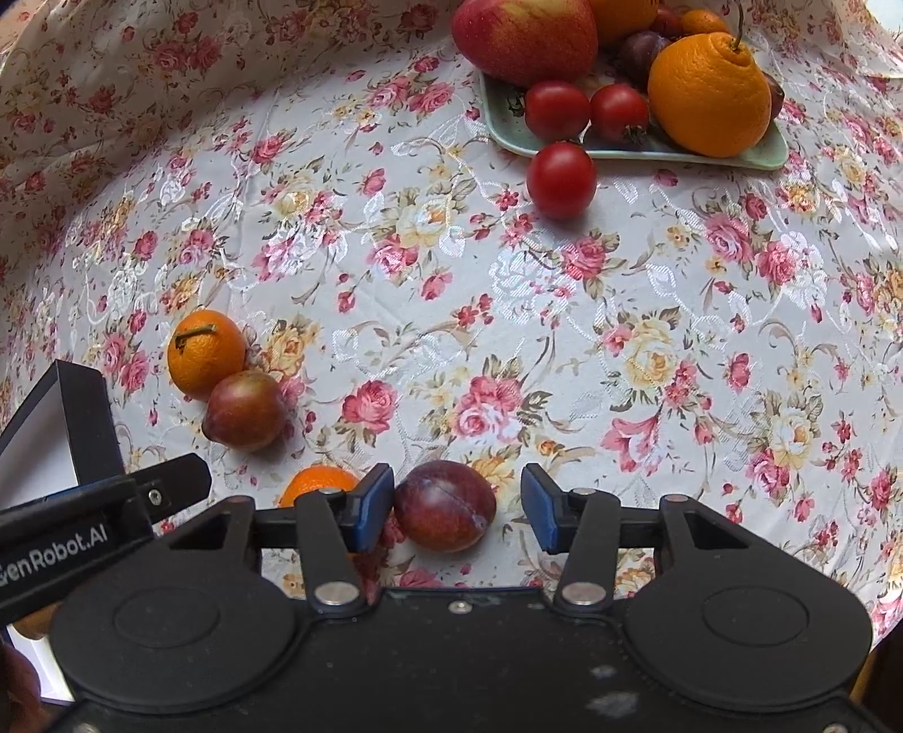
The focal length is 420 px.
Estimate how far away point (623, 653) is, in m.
0.043
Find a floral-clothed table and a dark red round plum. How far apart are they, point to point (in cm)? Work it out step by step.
Floral-clothed table: at (563, 338), depth ~ 17.3 cm
Dark red round plum: at (444, 505), depth ~ 12.4 cm
Gap in the image plane ~ 7.3 cm
Depth gap = 17.3 - 12.4 = 4.9 cm
Distance = sqrt(gap in the image plane**2 + depth gap**2) = sqrt(7.3**2 + 4.9**2) = 8.8 cm
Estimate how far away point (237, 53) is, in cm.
20.0
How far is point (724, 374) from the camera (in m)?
0.162
